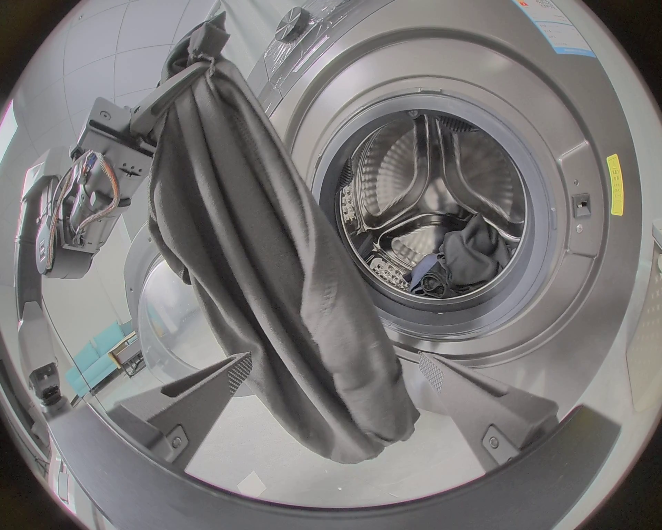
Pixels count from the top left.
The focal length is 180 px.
- Is the gap between the camera and pixel (369, 203) smaller than 10 in? (yes/no)
- no
- Is the gap between the camera and pixel (391, 183) smaller than 34 in? (yes/no)
- yes
- Is the gap between the camera and pixel (281, 124) smaller than 7 in? (yes/no)
- no
- Is the gap between the camera and pixel (396, 267) smaller than 30 in? (yes/no)
- yes
- Is the gap between the camera and pixel (446, 192) smaller than 7 in? (yes/no)
- no
- Is the gap between the camera and pixel (339, 150) smaller than 20 in? (yes/no)
- yes
